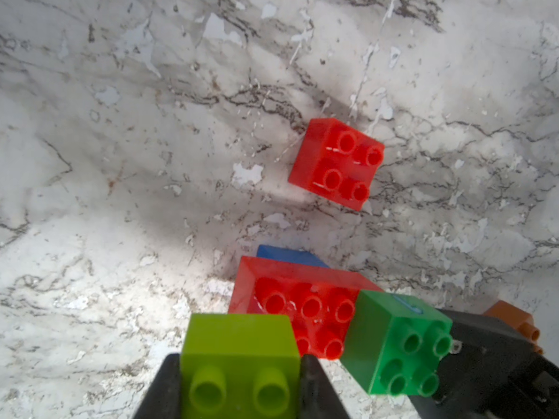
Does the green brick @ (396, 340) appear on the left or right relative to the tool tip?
right
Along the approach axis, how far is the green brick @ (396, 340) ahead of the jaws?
0.7 in
